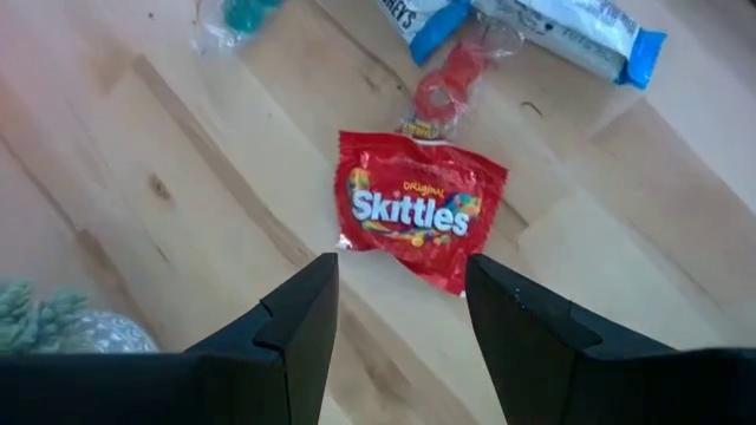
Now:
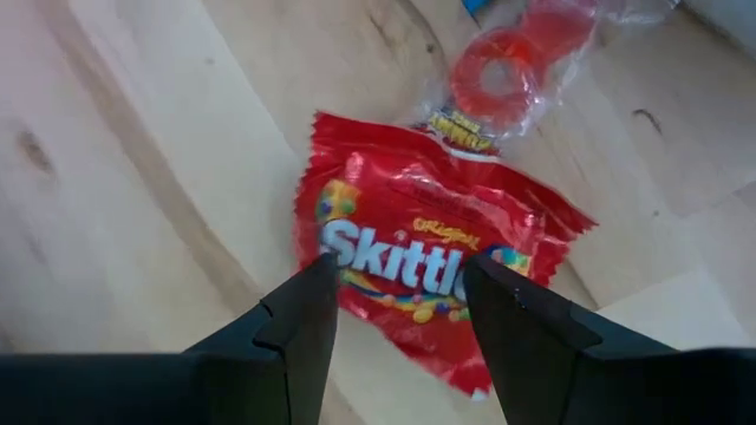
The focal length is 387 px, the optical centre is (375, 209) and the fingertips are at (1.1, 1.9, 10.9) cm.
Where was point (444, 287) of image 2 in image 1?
[427, 222]
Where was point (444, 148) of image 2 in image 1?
[413, 141]
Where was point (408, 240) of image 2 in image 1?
[401, 196]
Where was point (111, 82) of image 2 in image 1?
[205, 135]
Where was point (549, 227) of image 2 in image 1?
[486, 178]
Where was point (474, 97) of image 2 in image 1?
[426, 109]
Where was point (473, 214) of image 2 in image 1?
[437, 175]
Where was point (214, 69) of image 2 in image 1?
[272, 119]
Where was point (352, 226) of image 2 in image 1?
[368, 193]
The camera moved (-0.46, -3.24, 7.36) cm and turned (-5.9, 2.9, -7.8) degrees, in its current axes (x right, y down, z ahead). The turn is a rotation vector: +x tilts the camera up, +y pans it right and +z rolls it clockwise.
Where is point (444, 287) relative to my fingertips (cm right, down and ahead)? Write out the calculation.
Match in image 1: (427, 222)
Lens distortion: small
Corrected for the turn = (427, 222) rotated by (5.9, -2.9, 7.8) degrees = (408, 188)
Disparity in y = 188 − 287 = -99 px
Pixels from centre = 188 − 209 = -21 px
Depth = (focal length × move down − pixels from centre × move ahead) ÷ disparity = (387 × (-3.24) − (-21) × 7.36) ÷ (-99) = (-1253.88 − (-154.56)) ÷ (-99) = -1099.32 ÷ (-99) = 11.1 cm
Right of the camera = (x − centre x) × depth ÷ focal length = (444 − 375) × 11.1 ÷ 387 = 2.0 cm
Down from the camera = (y − centre y) × depth ÷ focal length = (287 − 209) × 11.1 ÷ 387 = 2.2 cm
From the fingertips = (right, down, depth) − fingertips = (2.0, 2.2, 11.1) − (1.1, 1.9, 10.9) = (0.9, 0.3, 0.2) cm
Between the fingers? yes
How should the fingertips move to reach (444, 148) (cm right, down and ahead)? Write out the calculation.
Match in image 1: (413, 141)
Lens distortion: small
Corrected for the turn = (413, 141) rotated by (5.9, -2.9, 7.8) degrees = (406, 104)
Disparity in y = 104 − 148 = -44 px
Pixels from centre = 104 − 209 = -105 px
Depth = (focal length × move down − pixels from centre × move ahead) ÷ disparity = (387 × (-3.24) − (-105) × 7.36) ÷ (-44) = (-1253.88 − (-772.8)) ÷ (-44) = -481.08 ÷ (-44) = 10.9 cm
Right of the camera = (x − centre x) × depth ÷ focal length = (444 − 375) × 10.9 ÷ 387 = 1.9 cm
Down from the camera = (y − centre y) × depth ÷ focal length = (148 − 209) × 10.9 ÷ 387 = -1.7 cm
From the fingertips = (right, down, depth) − fingertips = (1.9, -1.7, 10.9) − (1.1, 1.9, 10.9) = (0.8, -3.6, 0.0) cm
Between the fingers? no
